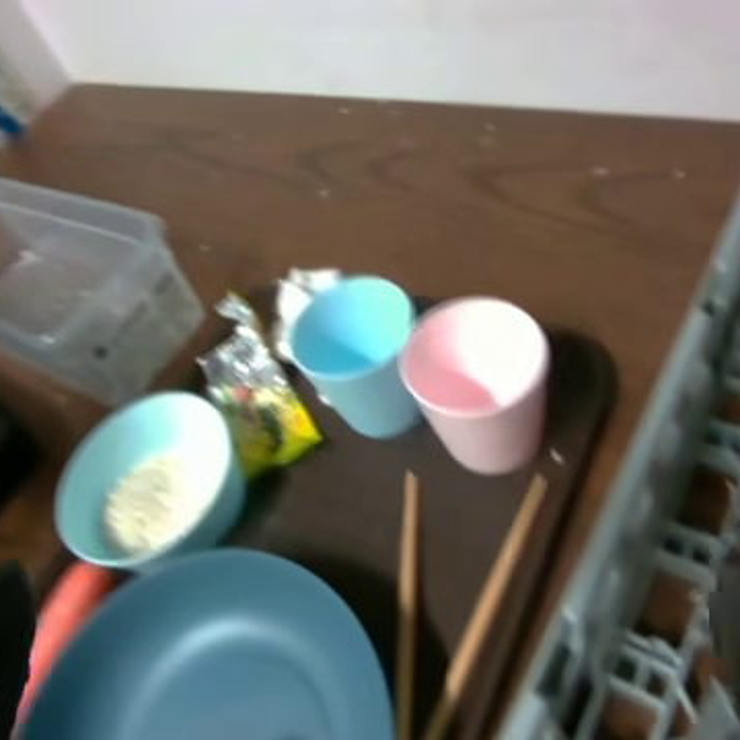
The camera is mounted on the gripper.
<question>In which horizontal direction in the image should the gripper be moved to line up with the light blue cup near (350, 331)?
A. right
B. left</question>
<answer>B</answer>
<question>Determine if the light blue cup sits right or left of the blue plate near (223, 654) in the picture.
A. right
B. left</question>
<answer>A</answer>
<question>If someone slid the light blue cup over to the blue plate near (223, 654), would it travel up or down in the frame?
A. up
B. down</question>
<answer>B</answer>
